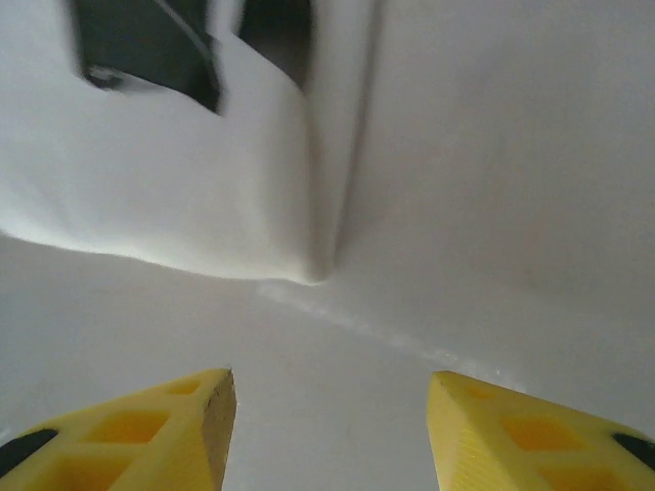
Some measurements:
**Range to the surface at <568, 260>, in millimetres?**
101 mm

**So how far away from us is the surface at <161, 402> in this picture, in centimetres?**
7.4 cm

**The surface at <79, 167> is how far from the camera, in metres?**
0.125 m

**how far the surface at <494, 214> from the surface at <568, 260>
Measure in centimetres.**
2.1 cm

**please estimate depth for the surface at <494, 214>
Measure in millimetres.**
105 mm

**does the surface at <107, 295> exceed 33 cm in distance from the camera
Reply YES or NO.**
NO

